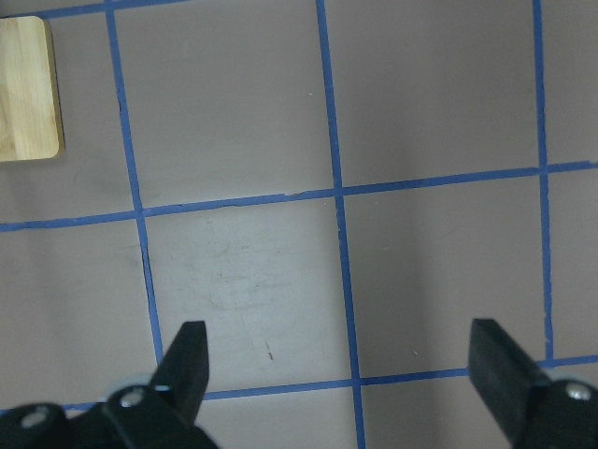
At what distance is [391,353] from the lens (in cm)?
52.8

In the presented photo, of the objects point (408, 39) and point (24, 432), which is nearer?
point (24, 432)

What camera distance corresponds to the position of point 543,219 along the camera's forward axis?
52.0 centimetres

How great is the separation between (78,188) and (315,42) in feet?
1.089

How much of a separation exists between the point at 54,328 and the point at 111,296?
8.3 cm

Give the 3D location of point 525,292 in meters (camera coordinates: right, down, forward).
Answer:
(0.271, 0.080, 0.524)

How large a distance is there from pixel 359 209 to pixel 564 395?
0.426 m

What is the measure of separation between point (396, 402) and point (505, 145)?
1.109ft

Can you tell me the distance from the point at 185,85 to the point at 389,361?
1.351 feet

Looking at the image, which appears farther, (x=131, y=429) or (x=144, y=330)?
(x=144, y=330)

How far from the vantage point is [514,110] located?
1.696ft

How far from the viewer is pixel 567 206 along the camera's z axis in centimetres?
52.0

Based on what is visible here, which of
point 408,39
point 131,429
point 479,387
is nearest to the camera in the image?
point 131,429

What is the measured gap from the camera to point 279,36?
509 mm

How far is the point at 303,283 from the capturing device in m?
0.525

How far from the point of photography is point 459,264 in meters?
0.523

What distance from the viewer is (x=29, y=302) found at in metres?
0.530

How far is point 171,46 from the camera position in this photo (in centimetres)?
51.0

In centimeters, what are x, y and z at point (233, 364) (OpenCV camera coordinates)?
(-8.4, 16.9, 53.2)

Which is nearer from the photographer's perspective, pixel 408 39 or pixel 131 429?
pixel 131 429

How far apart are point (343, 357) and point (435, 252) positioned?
170 millimetres

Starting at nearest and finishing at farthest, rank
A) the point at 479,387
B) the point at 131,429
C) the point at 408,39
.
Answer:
the point at 131,429, the point at 479,387, the point at 408,39

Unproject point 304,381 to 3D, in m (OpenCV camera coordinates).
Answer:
(0.003, 0.190, 0.531)
